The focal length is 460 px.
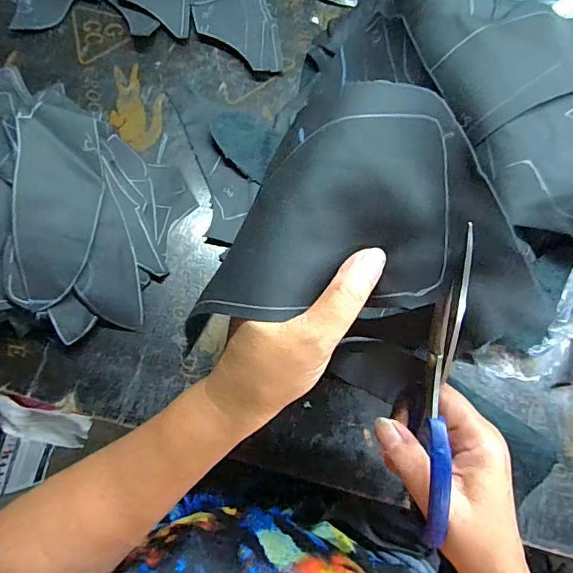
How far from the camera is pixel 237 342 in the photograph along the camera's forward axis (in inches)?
9.47

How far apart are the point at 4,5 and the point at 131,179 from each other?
0.907 ft

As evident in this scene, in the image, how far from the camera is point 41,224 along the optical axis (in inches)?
15.18

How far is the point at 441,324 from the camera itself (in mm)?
253

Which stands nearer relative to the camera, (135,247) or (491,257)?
(491,257)

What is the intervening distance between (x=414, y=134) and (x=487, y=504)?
0.704 ft

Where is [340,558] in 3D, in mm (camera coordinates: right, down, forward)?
(41, 208, 352)

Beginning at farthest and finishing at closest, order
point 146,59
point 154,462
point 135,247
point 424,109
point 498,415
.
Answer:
point 146,59
point 135,247
point 498,415
point 154,462
point 424,109

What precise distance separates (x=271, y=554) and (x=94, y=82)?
49.1 cm

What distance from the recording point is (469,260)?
22.9 cm

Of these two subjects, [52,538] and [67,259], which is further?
[67,259]

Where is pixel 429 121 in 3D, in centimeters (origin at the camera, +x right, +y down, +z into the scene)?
(6.8, -7.9, 21.9)

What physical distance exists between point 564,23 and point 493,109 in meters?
0.11

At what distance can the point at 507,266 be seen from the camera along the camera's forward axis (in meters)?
0.23

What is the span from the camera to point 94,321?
40.9 cm

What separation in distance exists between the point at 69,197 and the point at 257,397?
10.61 inches

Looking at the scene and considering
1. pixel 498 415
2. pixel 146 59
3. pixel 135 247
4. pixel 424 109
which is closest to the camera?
pixel 424 109

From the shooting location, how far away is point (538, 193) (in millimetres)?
361

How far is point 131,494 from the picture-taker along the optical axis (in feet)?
0.88

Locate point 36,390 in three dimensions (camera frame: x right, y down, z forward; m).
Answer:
(-0.219, 0.091, 0.402)

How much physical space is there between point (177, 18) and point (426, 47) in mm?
281

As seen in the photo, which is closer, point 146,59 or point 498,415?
point 498,415

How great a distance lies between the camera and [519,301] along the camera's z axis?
230mm
